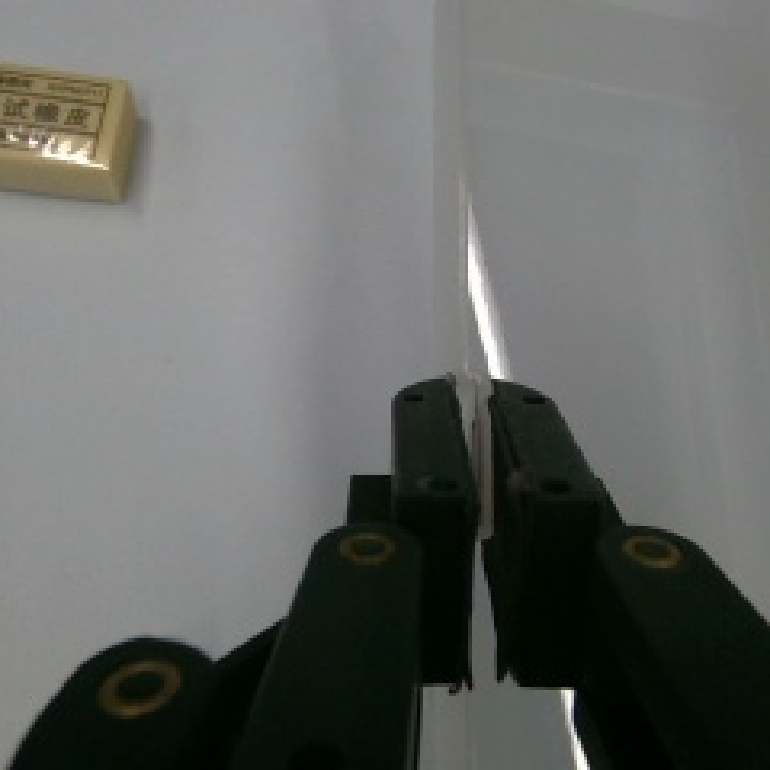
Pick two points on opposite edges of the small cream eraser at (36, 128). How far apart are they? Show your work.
True span ≈ 2.5 cm
Opposite edges: (28, 192), (45, 71)
Apparent span = √((45 - 28)² + (192 - 71)²) = 122 px
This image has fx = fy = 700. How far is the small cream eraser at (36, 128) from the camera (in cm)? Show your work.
Distance from the camera = focal length · true span / apparent span = 700 · 2.5 / 122 = 14.3 cm
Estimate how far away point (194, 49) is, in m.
0.163
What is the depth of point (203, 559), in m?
0.133
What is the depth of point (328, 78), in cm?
16.6
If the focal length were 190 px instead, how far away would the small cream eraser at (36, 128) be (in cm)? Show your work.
Distance from the camera = focal length · true span / apparent span = 190 · 2.5 / 122 = 3.9 cm
